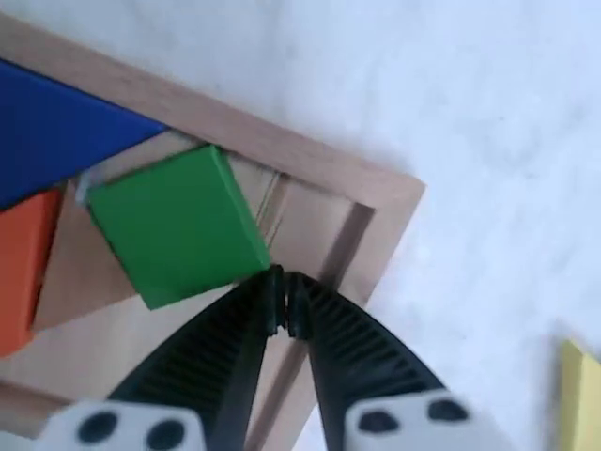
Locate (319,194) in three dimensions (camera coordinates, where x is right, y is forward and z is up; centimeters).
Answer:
(0.2, 11.4, 0.8)

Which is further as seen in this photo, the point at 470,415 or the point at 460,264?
the point at 460,264

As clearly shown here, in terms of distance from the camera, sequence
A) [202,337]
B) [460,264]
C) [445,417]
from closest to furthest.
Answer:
[445,417] → [202,337] → [460,264]

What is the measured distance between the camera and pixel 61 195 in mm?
113

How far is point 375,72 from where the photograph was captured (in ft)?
0.34

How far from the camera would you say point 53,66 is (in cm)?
9.8

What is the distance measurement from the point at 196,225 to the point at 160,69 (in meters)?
0.04

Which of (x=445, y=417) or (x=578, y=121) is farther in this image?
(x=578, y=121)

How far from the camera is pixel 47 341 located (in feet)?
0.42

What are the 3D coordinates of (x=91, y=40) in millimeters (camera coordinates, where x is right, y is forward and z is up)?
(-52, 100, 44)

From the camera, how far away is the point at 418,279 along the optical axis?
4.84 inches

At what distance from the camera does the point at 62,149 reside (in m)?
0.10

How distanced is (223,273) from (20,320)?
0.06m

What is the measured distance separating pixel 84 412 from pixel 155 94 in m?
0.07

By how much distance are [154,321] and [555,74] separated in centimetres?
12.8

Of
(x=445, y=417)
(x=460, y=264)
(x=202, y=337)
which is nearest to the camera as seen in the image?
(x=445, y=417)

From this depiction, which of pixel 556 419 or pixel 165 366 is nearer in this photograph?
pixel 165 366

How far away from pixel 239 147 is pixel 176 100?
1.8 centimetres

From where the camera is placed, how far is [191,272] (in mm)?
118

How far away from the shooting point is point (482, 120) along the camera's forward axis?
0.11m

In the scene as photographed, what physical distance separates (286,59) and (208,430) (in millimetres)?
82

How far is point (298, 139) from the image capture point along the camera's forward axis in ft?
0.34

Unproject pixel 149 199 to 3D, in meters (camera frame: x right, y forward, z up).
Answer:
(-0.042, 0.110, 0.007)
